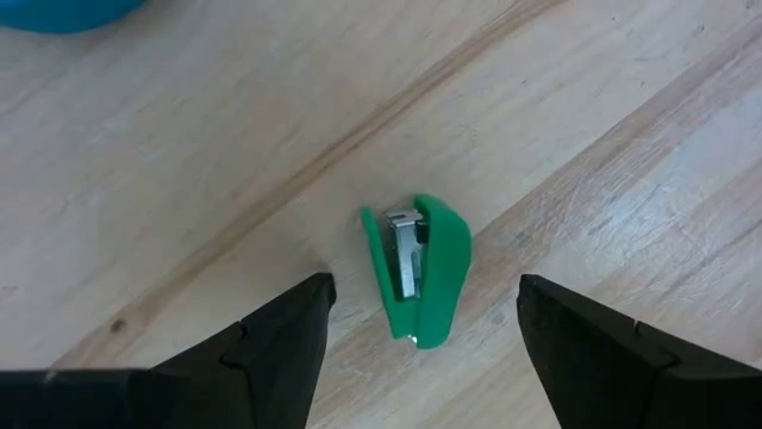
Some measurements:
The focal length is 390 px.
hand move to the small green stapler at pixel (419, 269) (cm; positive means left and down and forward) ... (0.1, -1.1, -1.0)
